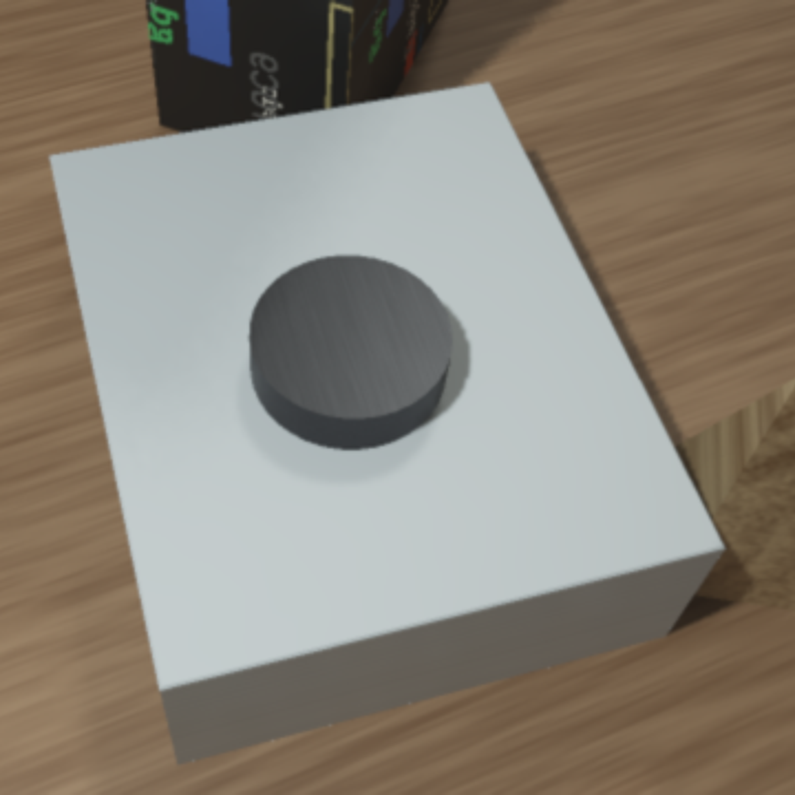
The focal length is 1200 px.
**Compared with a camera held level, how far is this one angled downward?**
approximately 56°

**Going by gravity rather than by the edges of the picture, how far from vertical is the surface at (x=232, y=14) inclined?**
approximately 0°

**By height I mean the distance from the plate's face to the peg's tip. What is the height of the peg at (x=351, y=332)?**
approximately 0.012 meters

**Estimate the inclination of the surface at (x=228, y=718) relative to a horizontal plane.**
approximately 90°

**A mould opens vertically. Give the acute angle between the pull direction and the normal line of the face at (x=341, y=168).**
approximately 0°

